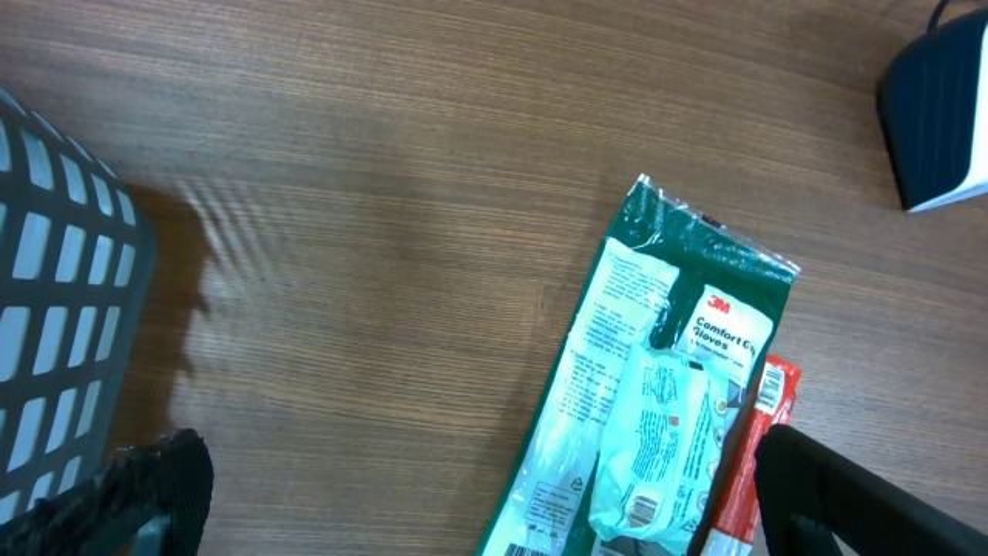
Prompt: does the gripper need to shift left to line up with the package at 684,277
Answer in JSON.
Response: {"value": false}

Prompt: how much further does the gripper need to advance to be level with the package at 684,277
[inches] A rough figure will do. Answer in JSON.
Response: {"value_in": 9}

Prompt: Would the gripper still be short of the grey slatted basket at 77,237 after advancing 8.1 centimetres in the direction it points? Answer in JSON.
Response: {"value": true}

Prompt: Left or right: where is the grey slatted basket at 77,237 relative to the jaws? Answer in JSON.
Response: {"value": "left"}

